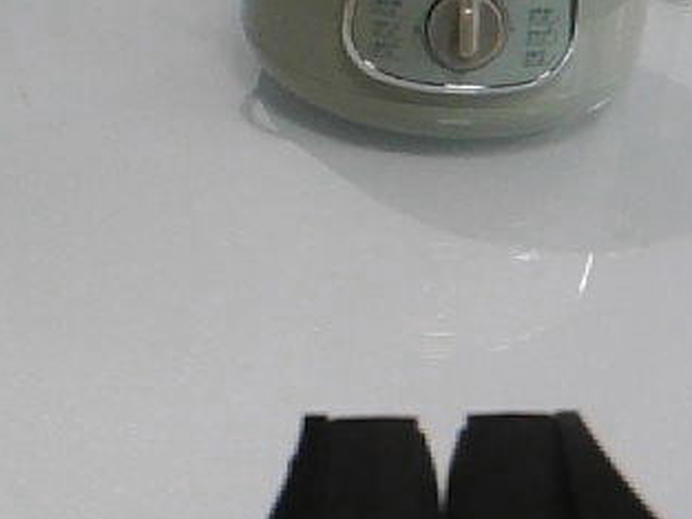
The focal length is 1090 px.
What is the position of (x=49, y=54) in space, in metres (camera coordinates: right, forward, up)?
(-0.187, 0.703, 0.131)

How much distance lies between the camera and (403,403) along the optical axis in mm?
445

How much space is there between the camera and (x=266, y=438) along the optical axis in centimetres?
42.9

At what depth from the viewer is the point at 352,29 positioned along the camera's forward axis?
56.6 cm

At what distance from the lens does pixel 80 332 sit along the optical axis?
0.480 meters

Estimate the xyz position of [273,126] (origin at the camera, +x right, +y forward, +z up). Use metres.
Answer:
(-0.043, 0.638, 0.078)

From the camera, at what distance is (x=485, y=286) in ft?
1.691

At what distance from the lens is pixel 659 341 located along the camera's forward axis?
1.595 ft

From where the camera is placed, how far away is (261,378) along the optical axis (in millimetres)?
456

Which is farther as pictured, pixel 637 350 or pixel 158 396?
pixel 637 350

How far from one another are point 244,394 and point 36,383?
8.3 cm

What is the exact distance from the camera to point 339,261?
0.529 m

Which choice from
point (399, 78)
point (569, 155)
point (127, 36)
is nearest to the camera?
point (399, 78)

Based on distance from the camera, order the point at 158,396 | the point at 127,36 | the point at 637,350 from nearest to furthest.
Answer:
the point at 158,396
the point at 637,350
the point at 127,36

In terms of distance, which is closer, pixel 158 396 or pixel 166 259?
pixel 158 396

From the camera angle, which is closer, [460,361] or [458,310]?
[460,361]

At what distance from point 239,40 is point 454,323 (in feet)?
1.062

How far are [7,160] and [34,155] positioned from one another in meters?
0.014

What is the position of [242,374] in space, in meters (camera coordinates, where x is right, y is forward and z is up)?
(-0.043, 0.458, -0.047)

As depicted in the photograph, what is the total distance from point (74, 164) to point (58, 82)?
98 mm

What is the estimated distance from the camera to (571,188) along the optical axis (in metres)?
0.597

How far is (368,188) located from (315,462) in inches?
19.01

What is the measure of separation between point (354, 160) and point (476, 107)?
0.076m
